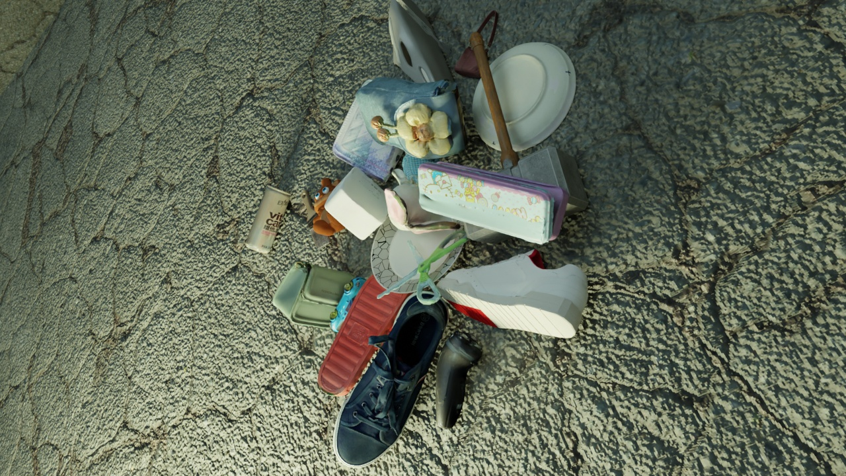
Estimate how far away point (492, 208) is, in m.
0.785
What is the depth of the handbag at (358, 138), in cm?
110.3
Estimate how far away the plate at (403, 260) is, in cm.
99.3
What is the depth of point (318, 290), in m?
1.030
